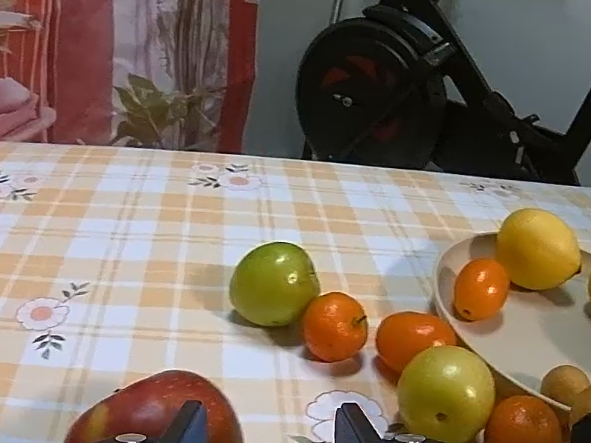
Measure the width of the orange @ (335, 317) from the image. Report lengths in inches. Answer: Approximately 1.3 inches.
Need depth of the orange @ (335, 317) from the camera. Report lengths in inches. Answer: Approximately 10.9 inches.
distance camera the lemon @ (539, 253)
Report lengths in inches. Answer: Approximately 13.2 inches.
